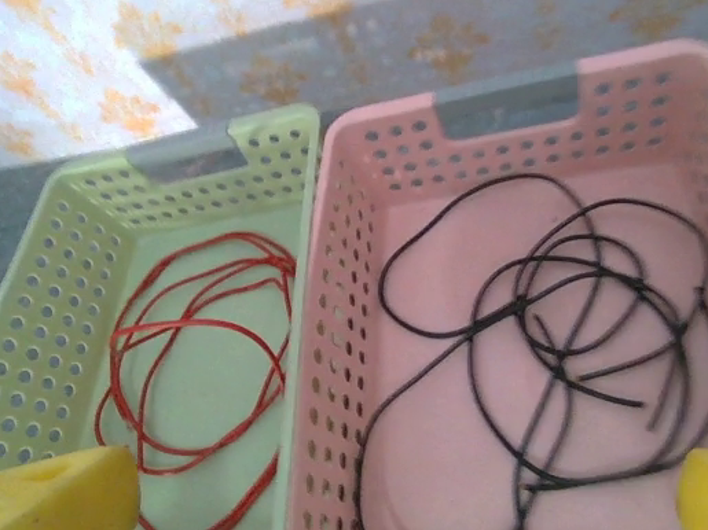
Give a pixel on the pink basket, and its distance along the optical axis in cm.
322,360, 26.2 cm
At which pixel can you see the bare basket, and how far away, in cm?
The camera can't see the bare basket from here.
